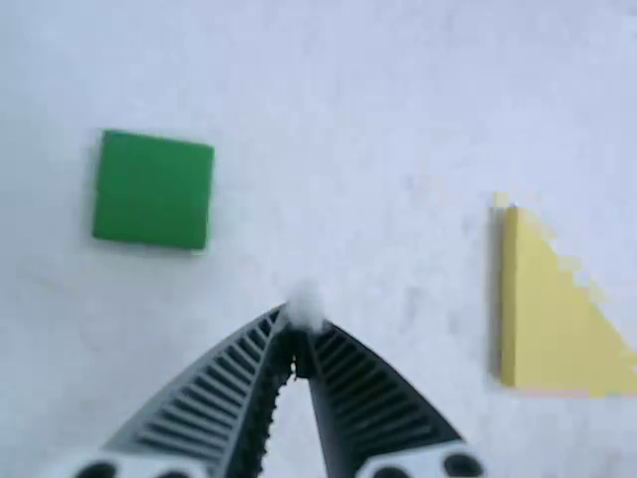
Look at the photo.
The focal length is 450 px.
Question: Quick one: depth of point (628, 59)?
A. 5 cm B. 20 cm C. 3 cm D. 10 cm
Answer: B. 20 cm

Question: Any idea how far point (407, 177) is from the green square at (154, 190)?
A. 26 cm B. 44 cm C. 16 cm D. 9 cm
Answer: D. 9 cm

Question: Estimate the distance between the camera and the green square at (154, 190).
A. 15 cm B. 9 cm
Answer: A. 15 cm

